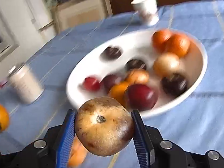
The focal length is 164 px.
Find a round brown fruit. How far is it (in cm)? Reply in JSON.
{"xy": [104, 126], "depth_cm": 10.5}
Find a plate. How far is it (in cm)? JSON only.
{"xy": [200, 77], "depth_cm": 19.9}
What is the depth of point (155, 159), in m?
0.074
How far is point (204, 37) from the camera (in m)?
0.330
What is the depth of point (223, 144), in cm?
14.2
